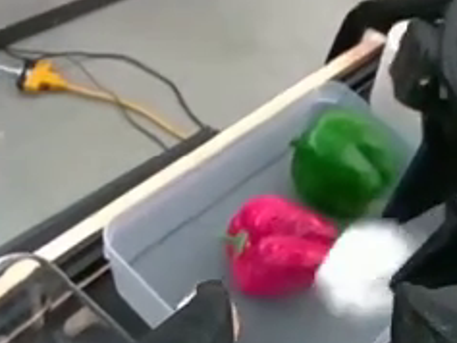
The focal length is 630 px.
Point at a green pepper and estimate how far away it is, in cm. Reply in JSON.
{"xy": [344, 157], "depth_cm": 49.1}
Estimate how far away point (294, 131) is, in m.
0.55
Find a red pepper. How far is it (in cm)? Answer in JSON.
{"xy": [280, 239], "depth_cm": 44.3}
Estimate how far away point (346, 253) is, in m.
0.52
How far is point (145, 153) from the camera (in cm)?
162.9
